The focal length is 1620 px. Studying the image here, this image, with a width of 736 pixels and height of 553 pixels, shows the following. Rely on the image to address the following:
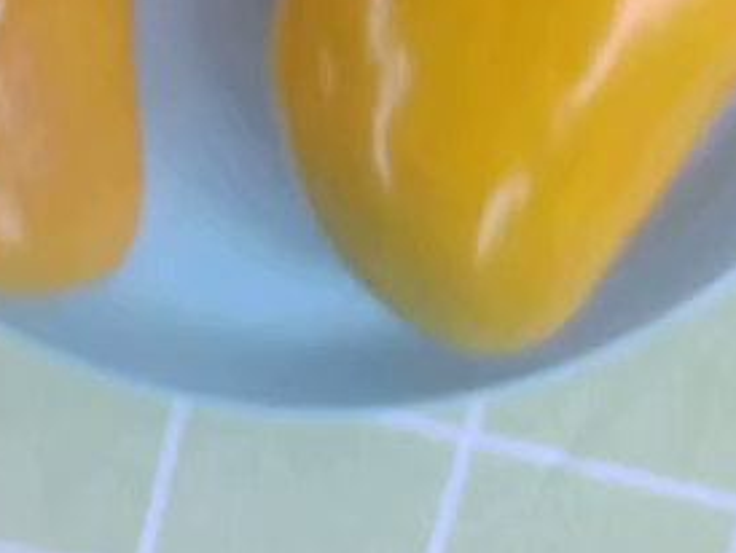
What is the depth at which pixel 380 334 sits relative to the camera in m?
0.27

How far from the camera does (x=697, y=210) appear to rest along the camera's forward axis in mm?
266

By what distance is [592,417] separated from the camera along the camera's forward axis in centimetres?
28.2

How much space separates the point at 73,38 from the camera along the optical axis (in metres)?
0.22

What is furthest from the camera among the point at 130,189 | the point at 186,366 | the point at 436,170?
the point at 186,366

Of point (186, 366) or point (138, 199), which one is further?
point (186, 366)

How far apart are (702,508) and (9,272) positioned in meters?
0.13

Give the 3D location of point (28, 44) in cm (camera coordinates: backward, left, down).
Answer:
(-21.6, 4.5, -3.1)

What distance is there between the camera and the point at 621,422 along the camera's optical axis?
28.3 centimetres

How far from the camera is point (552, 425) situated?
0.927 feet

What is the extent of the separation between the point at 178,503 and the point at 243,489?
0.01 m

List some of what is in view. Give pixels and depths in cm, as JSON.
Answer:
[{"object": "blue plate", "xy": [229, 307], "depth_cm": 27.3}]

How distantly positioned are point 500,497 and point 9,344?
90 mm

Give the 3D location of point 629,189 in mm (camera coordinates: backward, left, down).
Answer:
(-224, -35, -12)

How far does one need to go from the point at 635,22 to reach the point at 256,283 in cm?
9.0

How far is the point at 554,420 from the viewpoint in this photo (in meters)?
0.28

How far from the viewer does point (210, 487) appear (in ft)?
0.93

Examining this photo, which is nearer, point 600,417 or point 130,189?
point 130,189
